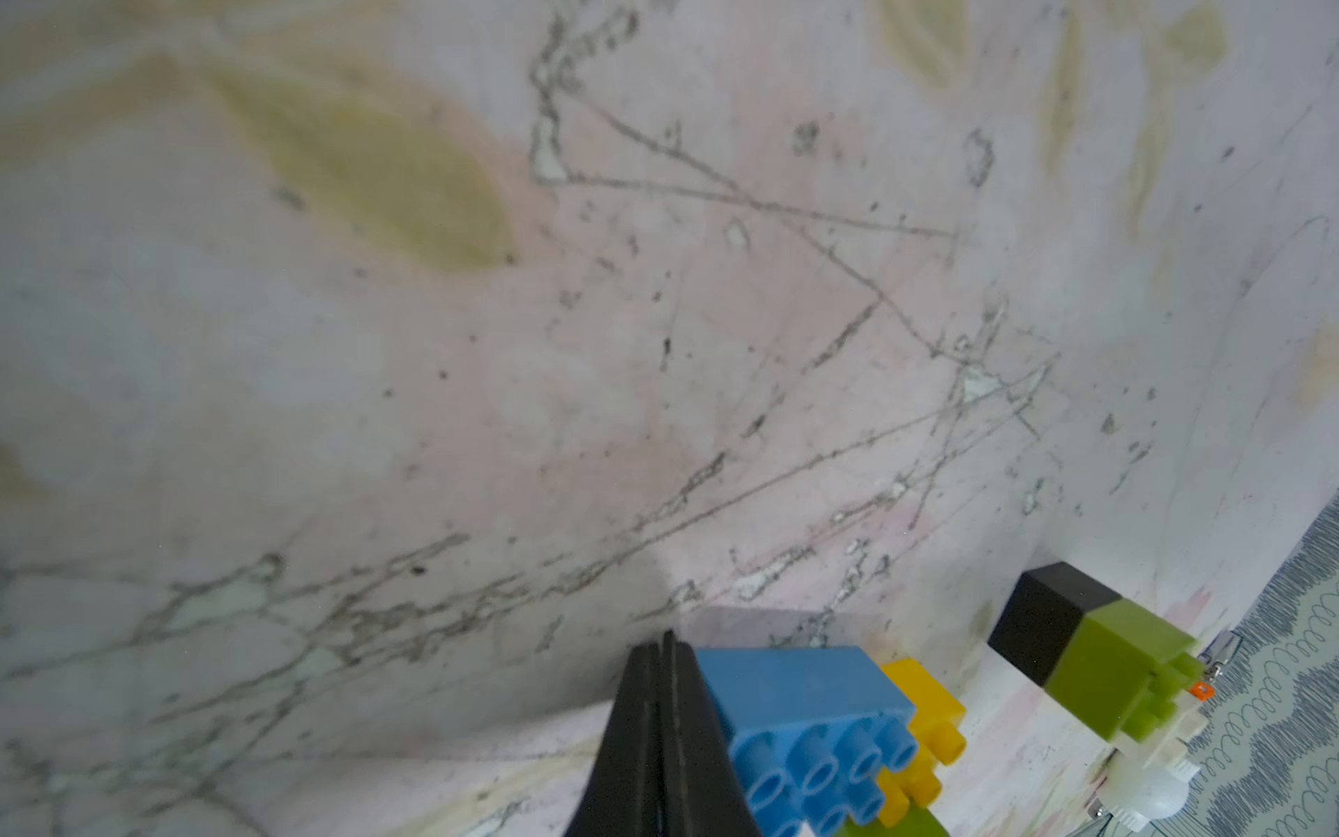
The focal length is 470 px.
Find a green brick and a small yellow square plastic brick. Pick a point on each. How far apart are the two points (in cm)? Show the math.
Green brick: pixel (1123, 669), depth ≈ 14.2 cm
Small yellow square plastic brick: pixel (913, 786), depth ≈ 12.8 cm
Offset in the image plane ≈ 7.5 cm
Depth offset = 14.2 − 12.8 = 1.4 cm
Straight-line distance = √(offset in the image plane² + depth offset²) = √(7.5² + 1.4²) = 7.6 cm
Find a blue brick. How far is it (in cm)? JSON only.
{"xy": [816, 713], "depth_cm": 9.5}
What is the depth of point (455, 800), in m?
0.09
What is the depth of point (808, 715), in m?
0.09
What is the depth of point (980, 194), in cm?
9.0
